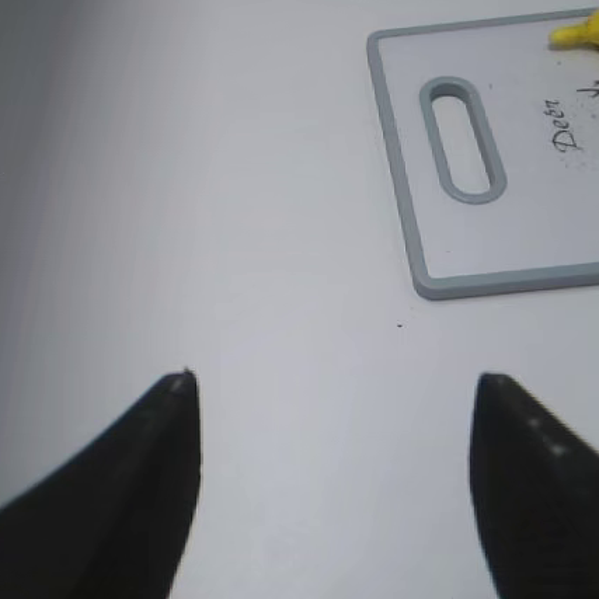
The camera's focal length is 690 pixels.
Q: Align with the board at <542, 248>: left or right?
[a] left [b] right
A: b
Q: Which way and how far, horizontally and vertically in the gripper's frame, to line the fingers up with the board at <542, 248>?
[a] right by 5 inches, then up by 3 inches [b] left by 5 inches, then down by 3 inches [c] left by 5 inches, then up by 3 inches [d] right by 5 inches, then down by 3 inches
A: d
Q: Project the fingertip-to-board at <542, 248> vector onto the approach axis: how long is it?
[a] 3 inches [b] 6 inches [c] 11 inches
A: c
